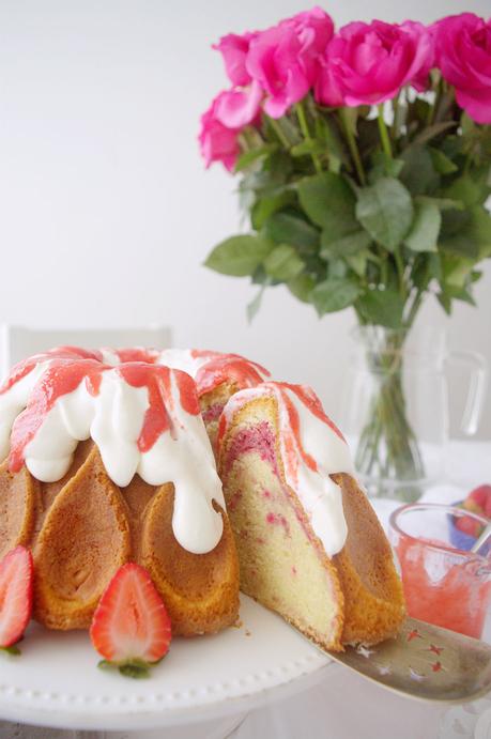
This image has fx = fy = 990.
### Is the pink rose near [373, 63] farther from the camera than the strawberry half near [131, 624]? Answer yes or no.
yes

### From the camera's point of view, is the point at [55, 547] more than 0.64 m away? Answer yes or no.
no

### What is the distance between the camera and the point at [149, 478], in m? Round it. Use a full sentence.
The point at [149, 478] appears at a camera distance of 0.44 m.

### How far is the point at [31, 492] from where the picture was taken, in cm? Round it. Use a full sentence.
Along the camera's viewing axis, the point at [31, 492] is 44 cm out.

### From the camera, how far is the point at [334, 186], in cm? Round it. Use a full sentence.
The estimated depth of the point at [334, 186] from the camera is 57 cm.

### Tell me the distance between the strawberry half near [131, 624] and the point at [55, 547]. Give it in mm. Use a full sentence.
From the strawberry half near [131, 624] to the point at [55, 547] it is 54 mm.

